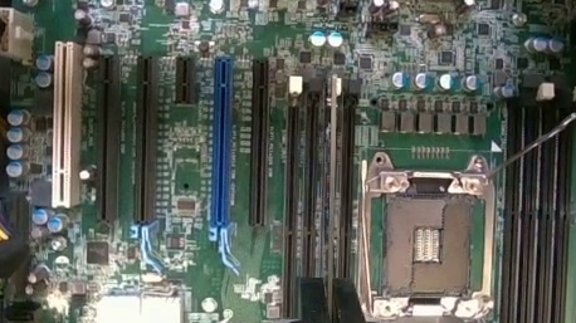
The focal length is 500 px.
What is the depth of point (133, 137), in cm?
27.0
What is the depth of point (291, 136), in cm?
27.3
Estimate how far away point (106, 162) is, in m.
0.263
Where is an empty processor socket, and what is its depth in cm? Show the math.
Pixel: (425, 243)
Opposite edges: (426, 294), (429, 197)
Apparent span = √((429 - 426)² + (294 - 197)²) = 97 px
Real span ≈ 5.5 cm
Depth = focal length × real span / apparent span = 500 × 5.5 / 97 = 28.4 cm
